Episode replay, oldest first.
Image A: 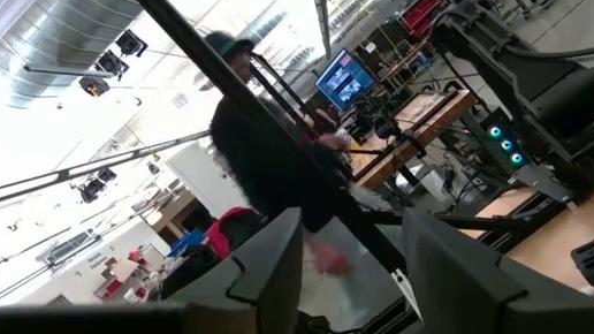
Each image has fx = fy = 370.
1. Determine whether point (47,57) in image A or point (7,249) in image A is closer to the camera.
point (47,57) in image A
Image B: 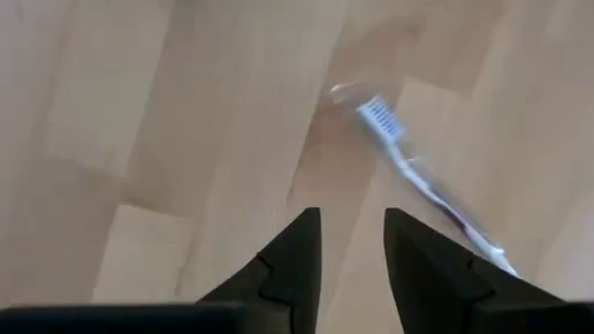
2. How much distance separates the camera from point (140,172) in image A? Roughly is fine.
5.0 m
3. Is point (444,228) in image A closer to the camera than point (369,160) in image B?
yes
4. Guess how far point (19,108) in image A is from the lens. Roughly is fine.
2.7 m
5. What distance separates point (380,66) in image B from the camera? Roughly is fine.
0.2 m
